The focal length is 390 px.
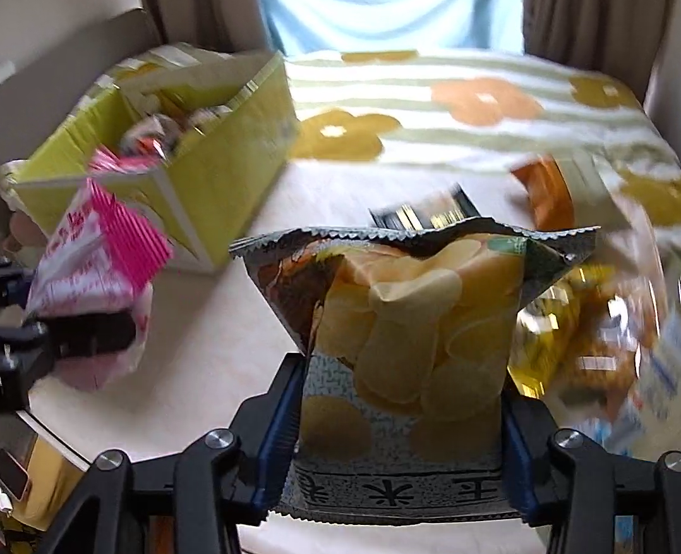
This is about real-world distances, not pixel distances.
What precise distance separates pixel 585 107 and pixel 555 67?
295mm

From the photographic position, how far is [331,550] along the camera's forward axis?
191mm

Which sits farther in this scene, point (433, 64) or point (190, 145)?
point (433, 64)

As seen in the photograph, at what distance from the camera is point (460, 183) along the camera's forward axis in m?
0.391

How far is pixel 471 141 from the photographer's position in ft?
2.548

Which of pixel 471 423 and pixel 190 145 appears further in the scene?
pixel 190 145

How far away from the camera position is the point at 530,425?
77 millimetres

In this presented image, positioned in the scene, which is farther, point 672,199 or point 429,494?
point 672,199

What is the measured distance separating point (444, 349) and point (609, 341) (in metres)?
0.202

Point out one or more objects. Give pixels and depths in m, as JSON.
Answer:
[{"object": "chip bag", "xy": [409, 339], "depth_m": 0.084}]

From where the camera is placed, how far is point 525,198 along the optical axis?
36.1 cm

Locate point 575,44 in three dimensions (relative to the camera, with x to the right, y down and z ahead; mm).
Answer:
(827, -851, 1024)

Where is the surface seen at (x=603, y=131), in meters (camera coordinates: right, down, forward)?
(0.631, -0.358, 0.734)

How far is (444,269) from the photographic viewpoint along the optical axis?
88mm

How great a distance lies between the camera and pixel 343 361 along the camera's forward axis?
0.089 m

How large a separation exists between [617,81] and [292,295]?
138.5 centimetres

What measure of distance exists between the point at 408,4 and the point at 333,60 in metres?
0.476

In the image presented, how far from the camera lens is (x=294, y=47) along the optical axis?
1.552m
